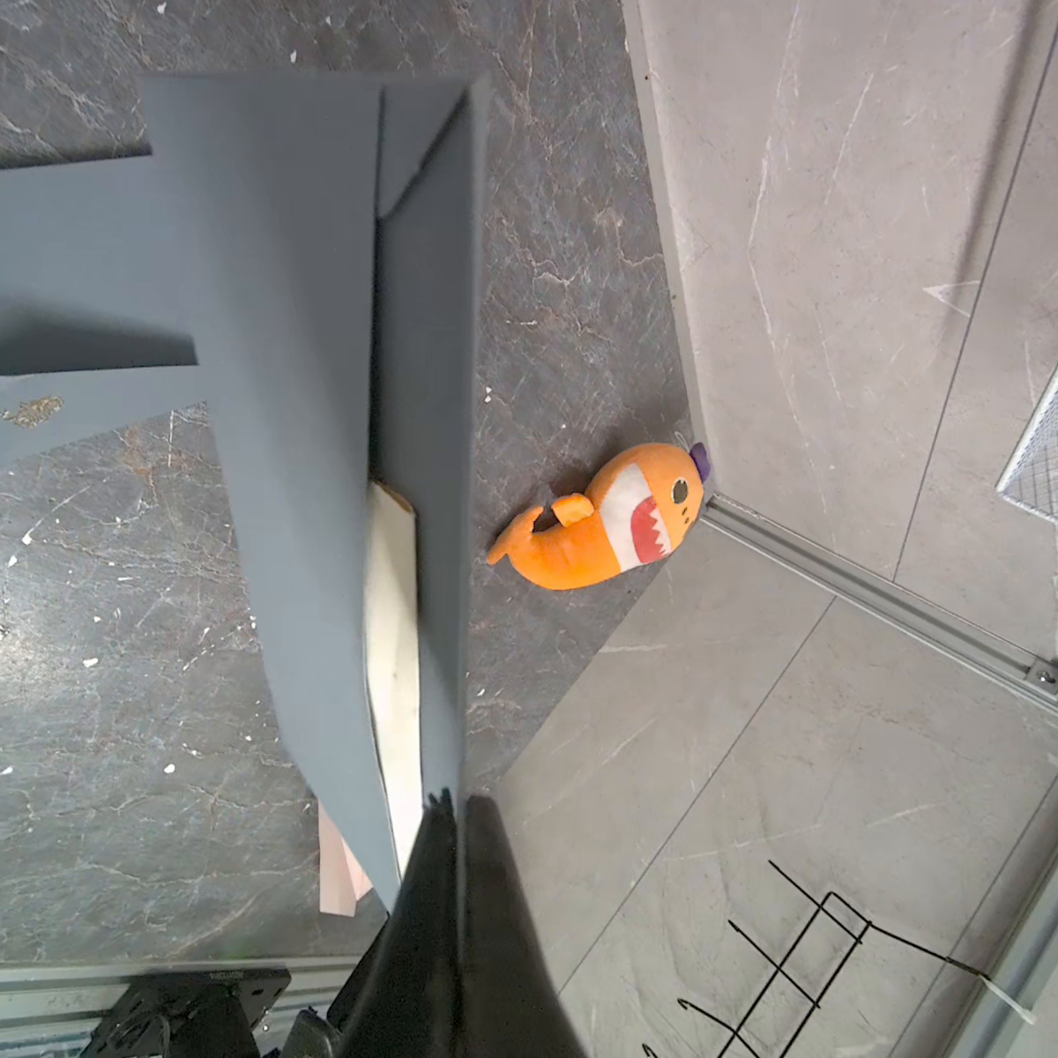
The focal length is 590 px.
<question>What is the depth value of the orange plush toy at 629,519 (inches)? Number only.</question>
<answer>21.8</answer>
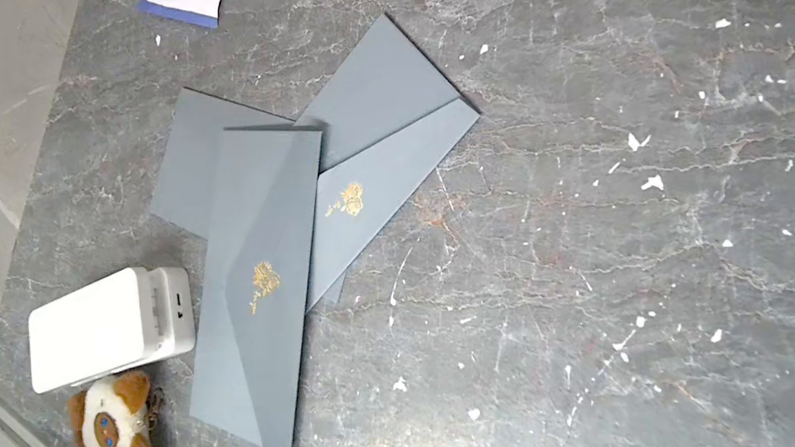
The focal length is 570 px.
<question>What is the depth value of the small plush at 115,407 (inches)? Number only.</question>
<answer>17.7</answer>
